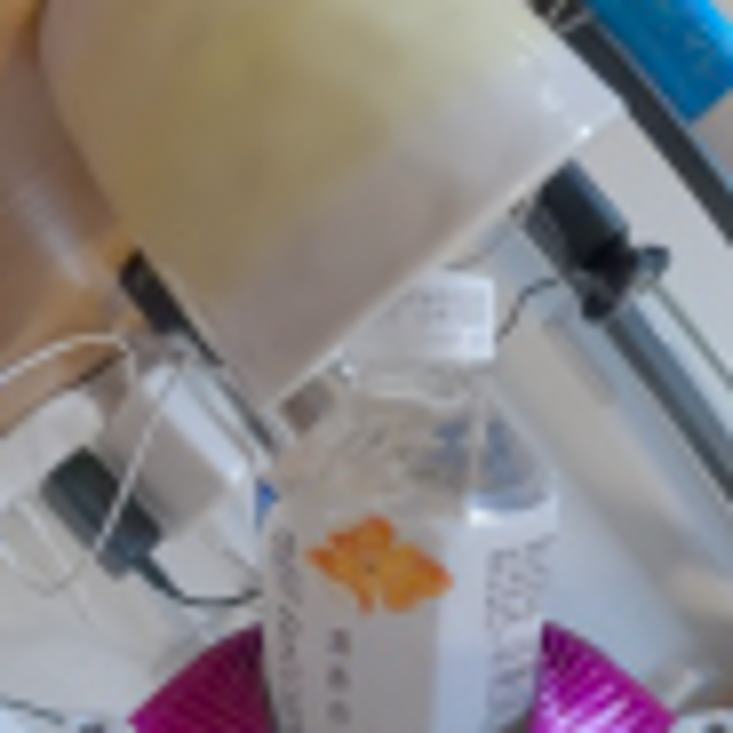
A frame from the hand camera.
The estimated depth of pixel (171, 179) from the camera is 3.9 in.
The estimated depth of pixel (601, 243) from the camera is 12.6 in.
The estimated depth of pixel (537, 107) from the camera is 3.5 in.
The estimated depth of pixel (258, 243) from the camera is 3.7 in.
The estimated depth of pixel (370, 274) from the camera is 3.5 in.
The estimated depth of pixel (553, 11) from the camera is 12.3 in.
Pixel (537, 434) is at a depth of 20.0 in.
